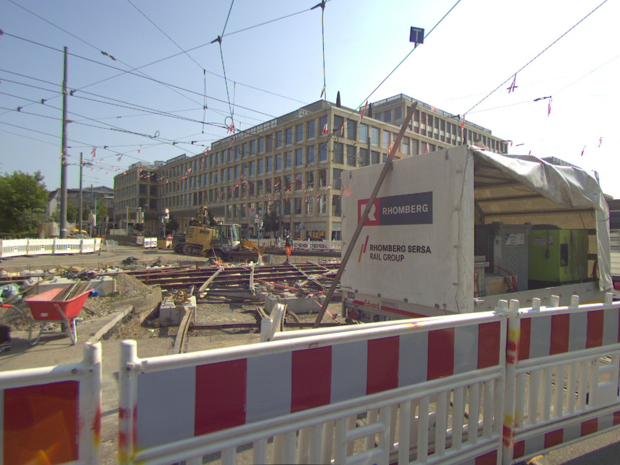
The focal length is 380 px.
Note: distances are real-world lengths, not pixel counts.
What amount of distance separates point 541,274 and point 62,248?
2804 cm

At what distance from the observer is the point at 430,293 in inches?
170

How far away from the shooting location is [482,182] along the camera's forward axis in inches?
278

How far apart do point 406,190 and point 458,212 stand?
76cm

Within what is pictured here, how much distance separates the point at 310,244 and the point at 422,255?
36982 millimetres

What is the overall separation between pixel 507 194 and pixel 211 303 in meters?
8.19

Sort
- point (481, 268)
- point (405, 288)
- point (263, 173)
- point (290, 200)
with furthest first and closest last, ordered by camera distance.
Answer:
point (263, 173), point (290, 200), point (481, 268), point (405, 288)

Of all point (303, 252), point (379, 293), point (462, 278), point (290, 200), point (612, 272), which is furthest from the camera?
point (290, 200)

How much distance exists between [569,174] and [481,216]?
2343mm

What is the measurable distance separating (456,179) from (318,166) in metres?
52.8

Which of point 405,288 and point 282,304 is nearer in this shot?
point 405,288

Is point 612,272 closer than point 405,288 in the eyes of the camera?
No

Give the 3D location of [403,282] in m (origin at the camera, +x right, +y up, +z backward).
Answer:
(1.12, -0.57, -4.63)

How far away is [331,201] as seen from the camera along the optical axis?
55.3 meters

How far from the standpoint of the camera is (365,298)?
5.22 m

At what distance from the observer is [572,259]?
5862 mm

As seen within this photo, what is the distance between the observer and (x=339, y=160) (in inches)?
2227

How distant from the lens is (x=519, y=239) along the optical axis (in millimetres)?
5538

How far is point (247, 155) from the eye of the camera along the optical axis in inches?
2804

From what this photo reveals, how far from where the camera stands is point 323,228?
55710 mm

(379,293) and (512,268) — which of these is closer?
(379,293)

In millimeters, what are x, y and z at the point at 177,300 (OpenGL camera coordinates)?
(-3080, -1524, -8707)

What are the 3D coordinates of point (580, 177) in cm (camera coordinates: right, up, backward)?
(376, 74, -547)
